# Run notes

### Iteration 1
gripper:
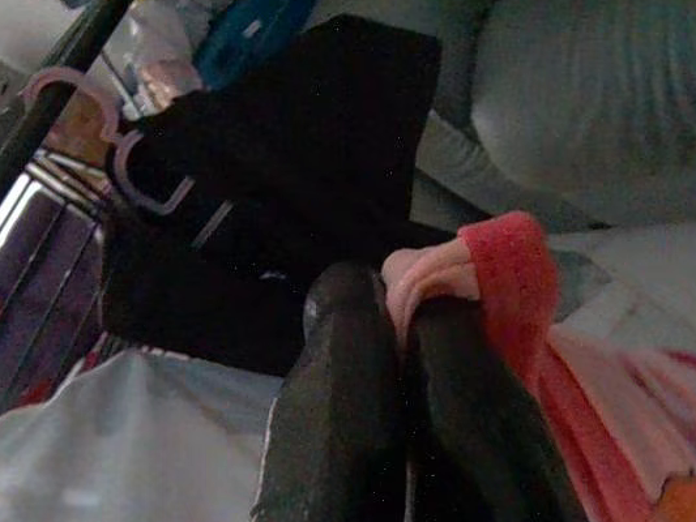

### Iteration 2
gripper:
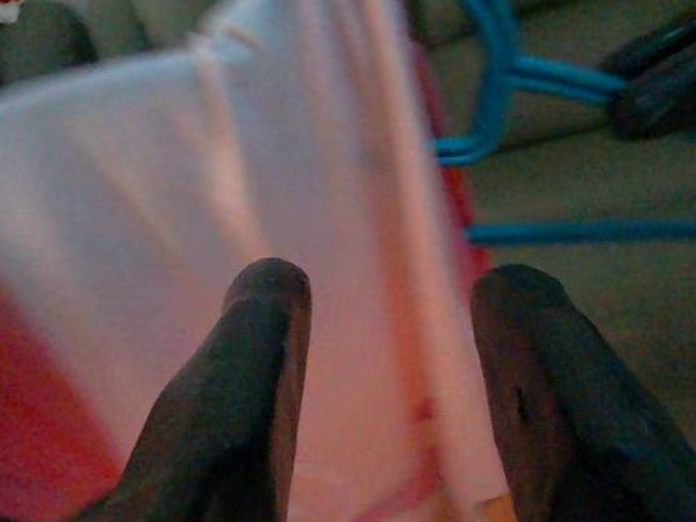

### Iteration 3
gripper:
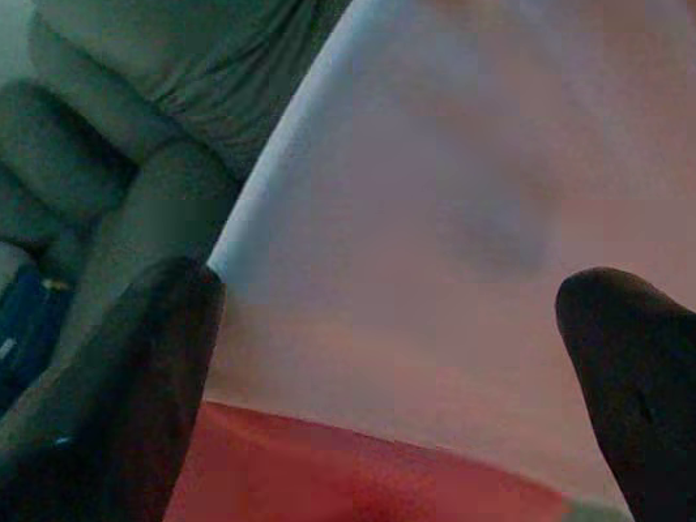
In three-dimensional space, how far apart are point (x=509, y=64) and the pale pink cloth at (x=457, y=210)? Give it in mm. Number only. 30
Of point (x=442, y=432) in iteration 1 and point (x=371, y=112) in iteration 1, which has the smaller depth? point (x=442, y=432) in iteration 1
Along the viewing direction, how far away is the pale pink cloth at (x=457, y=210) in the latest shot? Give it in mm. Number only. 110
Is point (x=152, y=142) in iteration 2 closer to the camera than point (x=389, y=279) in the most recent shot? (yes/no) no
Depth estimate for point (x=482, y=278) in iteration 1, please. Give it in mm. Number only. 79
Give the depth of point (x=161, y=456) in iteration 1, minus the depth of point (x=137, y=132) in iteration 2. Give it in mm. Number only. 277
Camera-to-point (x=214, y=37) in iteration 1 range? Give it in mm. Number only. 939
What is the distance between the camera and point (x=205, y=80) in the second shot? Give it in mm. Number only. 151
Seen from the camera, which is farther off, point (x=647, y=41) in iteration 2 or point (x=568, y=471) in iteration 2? point (x=647, y=41) in iteration 2
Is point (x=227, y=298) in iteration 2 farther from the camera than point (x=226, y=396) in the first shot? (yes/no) no
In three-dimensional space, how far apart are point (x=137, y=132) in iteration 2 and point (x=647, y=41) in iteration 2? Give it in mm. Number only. 161
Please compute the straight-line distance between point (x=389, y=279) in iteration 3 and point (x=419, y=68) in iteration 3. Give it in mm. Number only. 43
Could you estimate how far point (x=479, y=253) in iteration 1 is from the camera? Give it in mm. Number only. 80
